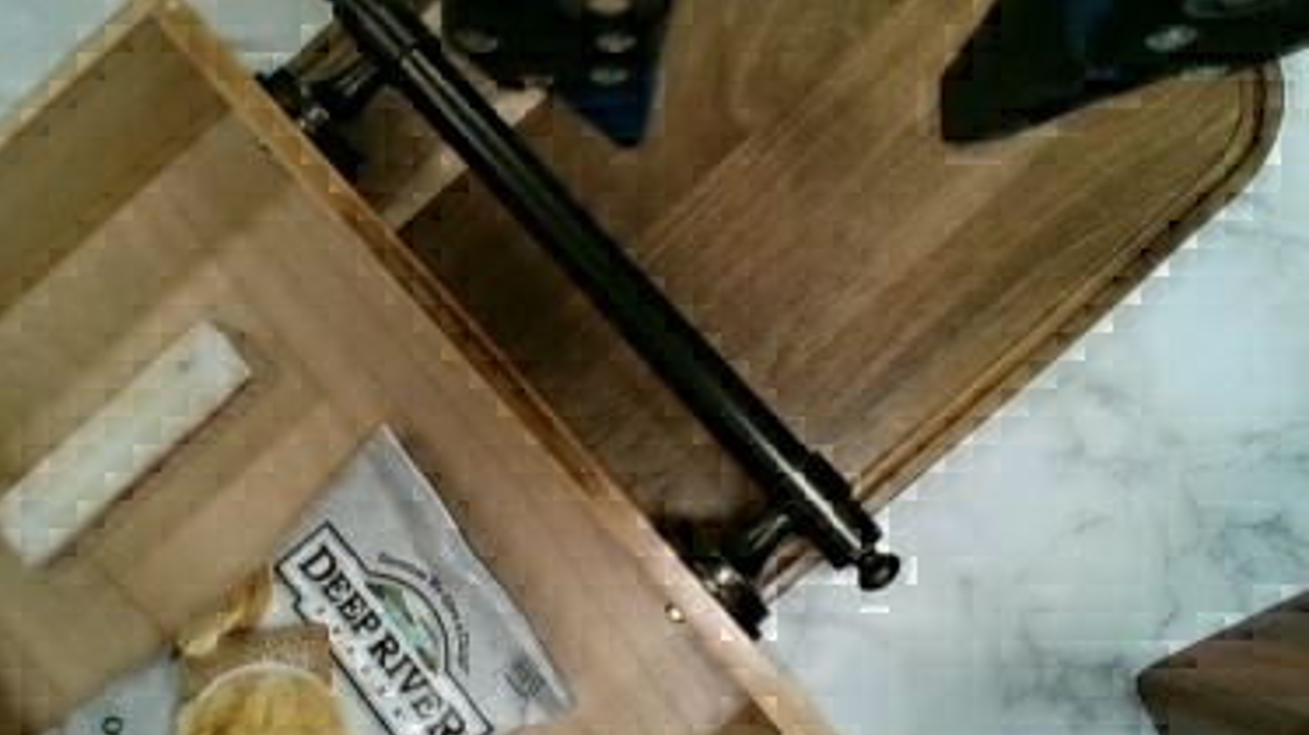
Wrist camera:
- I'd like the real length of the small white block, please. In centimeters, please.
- Around 11.3 cm
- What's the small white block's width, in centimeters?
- Around 3.0 cm
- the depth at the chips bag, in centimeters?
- Around 39.8 cm
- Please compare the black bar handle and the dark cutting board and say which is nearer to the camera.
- The black bar handle
